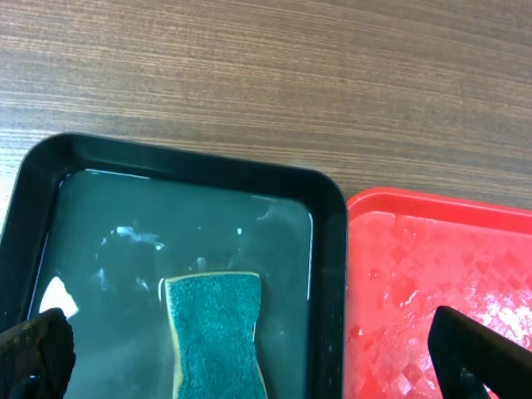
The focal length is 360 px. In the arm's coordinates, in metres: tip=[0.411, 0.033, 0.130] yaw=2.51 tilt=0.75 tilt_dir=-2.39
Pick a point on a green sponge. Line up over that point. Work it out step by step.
Green sponge: pixel (214, 298)
Going straight down, the gripper lands at: (215, 314)
Gap right in the image ≈ -0.001 m
Gap up in the image ≈ 0.008 m
Image right, in the arm's axes = (cos(yaw), sin(yaw)) = (cos(2.51), sin(2.51)) = (-0.807, 0.590)
Image up, in the arm's axes = (-sin(yaw), cos(yaw)) = (-0.590, -0.807)
Move = gap right × image right + gap up × image up = -0.001 × (-0.807, 0.590) + 0.008 × (-0.590, -0.807) = (-0.004, -0.007) m
Goal = tip + move = (0.411, 0.033) + (-0.004, -0.007) = (0.407, 0.026) m
Distance to move = √((-0.004)² + (-0.007)²) = 0.008 m
Lined up before the move (within 0.02 m)? 0.008 < 0.02, so yes
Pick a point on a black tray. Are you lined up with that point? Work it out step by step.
Black tray: pixel (69, 153)
Going straight down, the gripper lands at: (215, 314)
Gap right in the image ≈ -0.090 m
Gap up in the image ≈ 0.090 m
Image right, in the arm's axes = (cos(yaw), sin(yaw)) = (cos(2.51), sin(2.51)) = (-0.807, 0.590)
Image up, in the arm's axes = (-sin(yaw), cos(yaw)) = (-0.590, -0.807)
Move = gap right × image right + gap up × image up = -0.090 × (-0.807, 0.590) + 0.090 × (-0.590, -0.807) = (0.020, -0.126) m
Goal = tip + move = (0.411, 0.033) + (0.020, -0.126) = (0.431, -0.093) m
Distance to move = √(0.020² + (-0.126)²) = 0.128 m
Lined up (within 0.02 m)? 0.128 ≥ 0.02, so no
